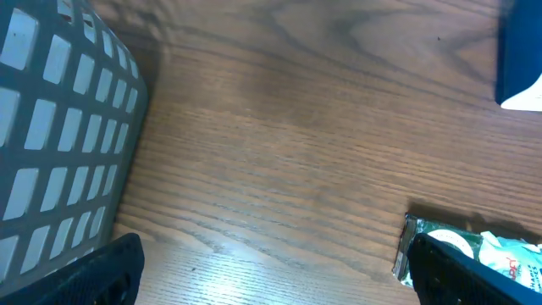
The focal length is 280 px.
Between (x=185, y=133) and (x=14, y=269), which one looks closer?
(x=14, y=269)

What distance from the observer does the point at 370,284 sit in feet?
0.892

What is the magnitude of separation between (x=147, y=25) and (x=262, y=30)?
0.405ft

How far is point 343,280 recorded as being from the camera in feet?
0.894

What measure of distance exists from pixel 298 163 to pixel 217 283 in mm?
145

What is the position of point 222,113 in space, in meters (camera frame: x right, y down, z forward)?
(-0.053, -0.041, 0.284)

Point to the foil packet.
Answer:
(456,241)

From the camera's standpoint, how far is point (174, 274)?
0.903ft

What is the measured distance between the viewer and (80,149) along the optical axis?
17.8 cm

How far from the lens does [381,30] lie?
11.34 inches

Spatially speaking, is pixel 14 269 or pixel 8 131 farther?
pixel 14 269

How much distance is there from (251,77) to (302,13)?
8.8cm

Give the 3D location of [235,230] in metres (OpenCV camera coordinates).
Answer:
(-0.038, 0.077, 0.277)

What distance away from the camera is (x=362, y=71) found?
28.5 cm

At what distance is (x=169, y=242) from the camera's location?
0.277m

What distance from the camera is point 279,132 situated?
0.282 metres

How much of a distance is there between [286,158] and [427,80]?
16.7 cm

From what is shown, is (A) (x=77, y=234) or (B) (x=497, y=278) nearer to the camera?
(B) (x=497, y=278)
